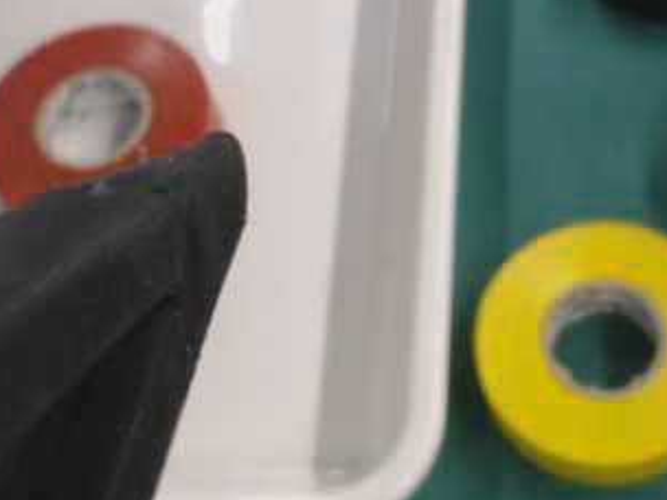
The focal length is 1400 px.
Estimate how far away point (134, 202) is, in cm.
13.2
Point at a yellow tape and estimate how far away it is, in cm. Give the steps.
Pixel: (586, 435)
Endpoints: (606, 222), (606, 483)
Size in the image = 483 - 222 = 261 px
Actual size ≈ 7.7 cm
Depth = focal length * actual size / size in the image = 1400 * 7.7 / 261 = 41.3 cm
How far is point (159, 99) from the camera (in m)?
0.45
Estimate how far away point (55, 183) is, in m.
0.43
